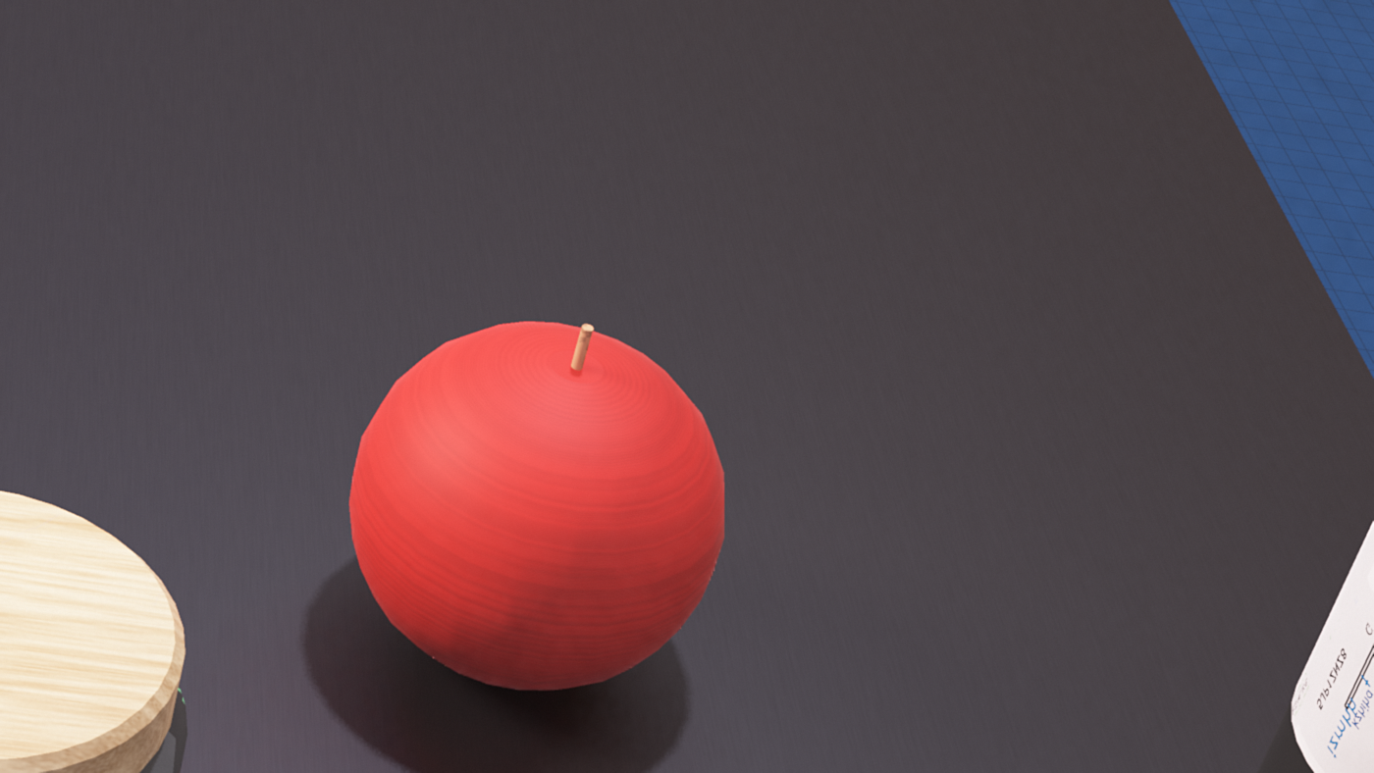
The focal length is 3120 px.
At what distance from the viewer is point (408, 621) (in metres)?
0.659

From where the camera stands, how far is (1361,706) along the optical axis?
651 mm

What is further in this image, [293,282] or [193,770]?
[293,282]

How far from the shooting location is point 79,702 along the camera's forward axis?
50.9 centimetres

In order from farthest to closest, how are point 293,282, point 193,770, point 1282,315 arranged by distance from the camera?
point 1282,315
point 293,282
point 193,770

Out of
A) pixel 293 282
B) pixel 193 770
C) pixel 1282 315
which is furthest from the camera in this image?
pixel 1282 315

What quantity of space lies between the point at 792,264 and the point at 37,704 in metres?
0.390

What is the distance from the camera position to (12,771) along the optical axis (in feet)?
1.623

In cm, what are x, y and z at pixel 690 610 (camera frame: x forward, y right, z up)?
(67.2, 0.1, -4.8)

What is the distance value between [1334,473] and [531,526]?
291mm

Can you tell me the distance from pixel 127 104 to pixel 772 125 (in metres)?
0.194

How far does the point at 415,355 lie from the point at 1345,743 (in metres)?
0.255

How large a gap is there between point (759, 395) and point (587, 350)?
0.506 ft

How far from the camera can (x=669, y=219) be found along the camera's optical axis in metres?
0.866

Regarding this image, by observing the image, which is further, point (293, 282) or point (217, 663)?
point (293, 282)

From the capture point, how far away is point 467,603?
64.6 cm

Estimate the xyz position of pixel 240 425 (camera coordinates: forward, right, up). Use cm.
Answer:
(74.0, -10.6, -0.9)

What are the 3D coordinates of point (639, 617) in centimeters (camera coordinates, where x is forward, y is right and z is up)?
(65.4, -1.0, -4.9)

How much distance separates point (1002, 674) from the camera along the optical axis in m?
0.734

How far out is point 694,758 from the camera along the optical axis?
0.682 meters

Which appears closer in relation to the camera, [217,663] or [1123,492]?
[217,663]

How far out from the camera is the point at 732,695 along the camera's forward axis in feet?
2.307

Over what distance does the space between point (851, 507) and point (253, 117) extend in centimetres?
20.7
